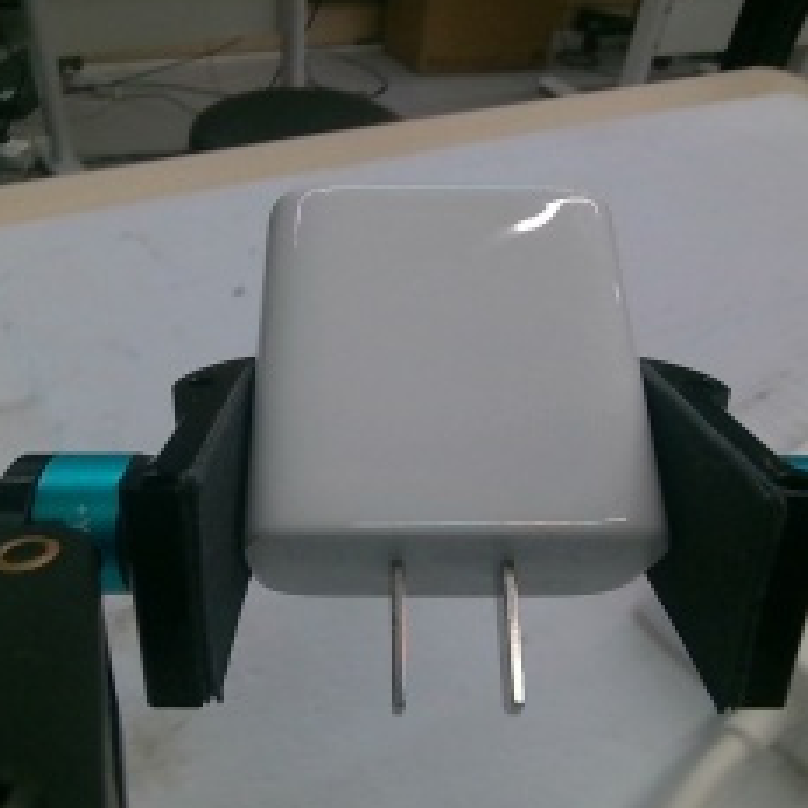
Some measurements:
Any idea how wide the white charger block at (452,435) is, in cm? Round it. The real-world width of the white charger block at (452,435) is close to 5 centimeters.
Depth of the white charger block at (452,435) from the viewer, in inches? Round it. The white charger block at (452,435) sits 4 inches from the camera.
